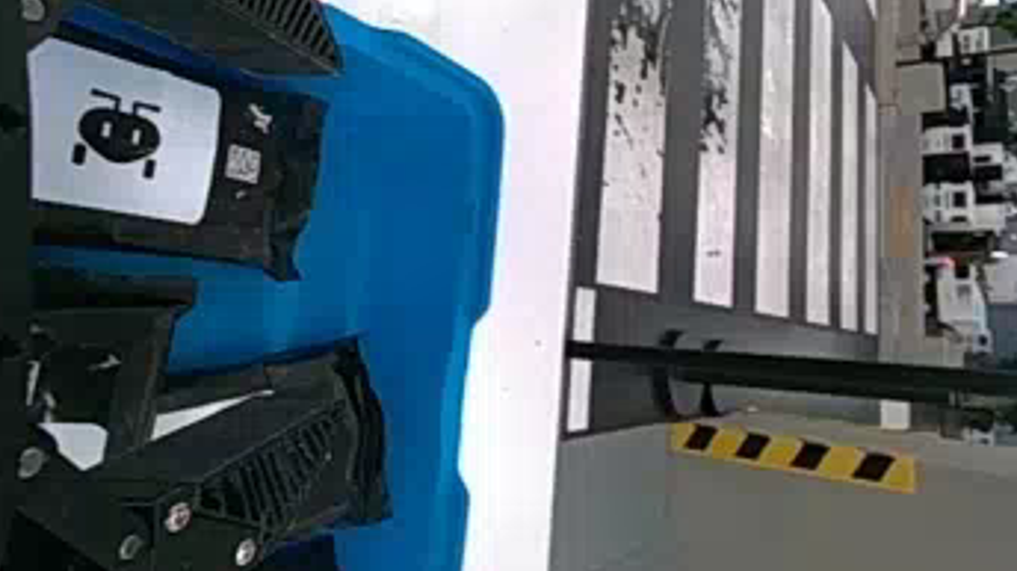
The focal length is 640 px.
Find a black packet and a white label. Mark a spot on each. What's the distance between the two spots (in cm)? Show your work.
Black packet: pixel (264, 178), depth ≈ 28.9 cm
White label: pixel (125, 122), depth ≈ 24.2 cm
Offset across the image ≈ 3.6 cm
Depth offset = 28.9 - 24.2 = 4.7 cm
Distance = √(offset across the image² + depth offset²) = √(3.6² + 4.7²) = 5.9 cm
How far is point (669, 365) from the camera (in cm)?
159.8
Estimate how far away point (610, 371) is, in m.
2.04
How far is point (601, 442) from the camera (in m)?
1.97
